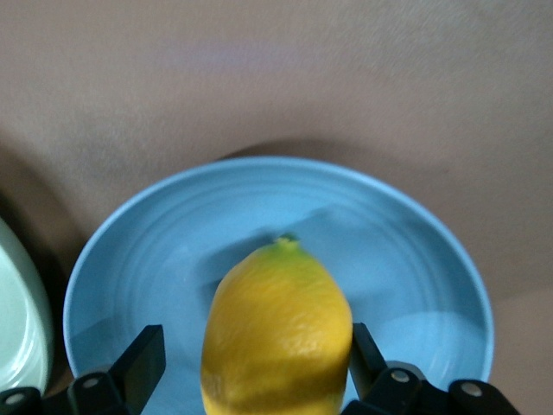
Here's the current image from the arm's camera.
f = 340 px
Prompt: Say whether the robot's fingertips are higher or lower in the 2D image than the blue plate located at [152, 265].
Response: lower

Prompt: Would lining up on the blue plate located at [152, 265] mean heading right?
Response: no

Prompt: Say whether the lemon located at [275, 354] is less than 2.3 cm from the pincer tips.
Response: no

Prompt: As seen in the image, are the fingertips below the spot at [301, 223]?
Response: yes

